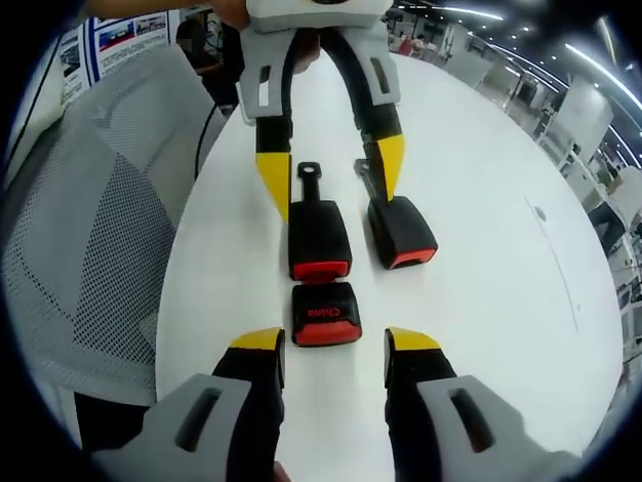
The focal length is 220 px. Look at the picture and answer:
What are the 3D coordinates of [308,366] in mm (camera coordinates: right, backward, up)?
(-11, -153, -100)

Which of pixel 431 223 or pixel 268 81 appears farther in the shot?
pixel 431 223

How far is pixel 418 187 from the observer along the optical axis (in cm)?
27.5

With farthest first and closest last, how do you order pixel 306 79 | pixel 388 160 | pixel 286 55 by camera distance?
pixel 306 79 > pixel 388 160 > pixel 286 55

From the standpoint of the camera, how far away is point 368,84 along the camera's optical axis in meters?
0.11

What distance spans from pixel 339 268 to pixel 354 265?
3.6 cm

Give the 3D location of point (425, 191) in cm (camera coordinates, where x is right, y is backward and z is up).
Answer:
(14.4, -27.2, 6.9)

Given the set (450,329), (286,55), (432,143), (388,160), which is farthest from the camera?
(432,143)

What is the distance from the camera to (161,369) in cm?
13.0

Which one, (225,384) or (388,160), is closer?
(225,384)

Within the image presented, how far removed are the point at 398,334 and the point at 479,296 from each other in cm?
17.2

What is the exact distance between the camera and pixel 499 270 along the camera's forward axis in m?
0.22

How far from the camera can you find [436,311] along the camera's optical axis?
185 millimetres

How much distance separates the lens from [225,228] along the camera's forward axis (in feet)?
0.72

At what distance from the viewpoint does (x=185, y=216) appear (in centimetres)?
22.2

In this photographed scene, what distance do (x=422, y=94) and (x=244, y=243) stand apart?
2.106 feet

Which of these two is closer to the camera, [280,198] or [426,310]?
[280,198]

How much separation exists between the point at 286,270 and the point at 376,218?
0.10m

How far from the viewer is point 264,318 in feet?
0.56

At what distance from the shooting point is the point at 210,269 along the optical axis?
0.628ft

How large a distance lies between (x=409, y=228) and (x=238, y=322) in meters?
0.18

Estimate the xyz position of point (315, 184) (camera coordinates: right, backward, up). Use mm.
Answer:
(-7, -248, 66)

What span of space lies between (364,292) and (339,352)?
59mm
